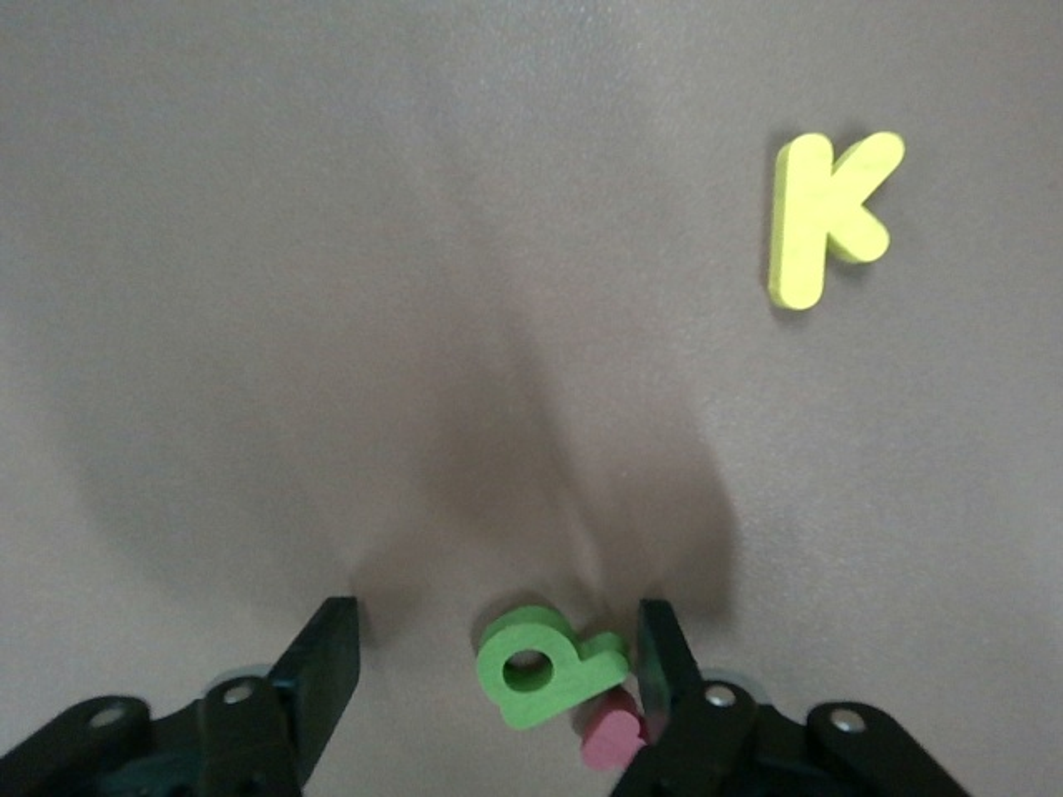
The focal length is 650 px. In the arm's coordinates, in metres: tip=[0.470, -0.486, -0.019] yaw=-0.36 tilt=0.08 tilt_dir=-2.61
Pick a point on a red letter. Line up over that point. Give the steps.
Red letter: at (608, 731)
Where the gripper would land: (496, 648)
Offset right in the image ≈ 0.027 m
Offset up in the image ≈ -0.009 m
Image right, in the arm's axes = (cos(yaw), sin(yaw)) = (cos(-0.36), sin(-0.36)) = (0.936, -0.352)
Image up, in the arm's axes = (-sin(yaw), cos(yaw)) = (0.352, 0.936)
Move = offset right * image right + offset up * image up = 0.027 * (0.936, -0.352) + (-0.009) * (0.352, 0.936) = (0.022, -0.018) m
Target = tip + move = (0.470, -0.486) + (0.022, -0.018) = (0.492, -0.504) m
Distance to move = sqrt(0.022^2 + (-0.018)^2) = 0.028 m
Lined up to begin with (within 0.02 m)? 0.028 >= 0.02, so no
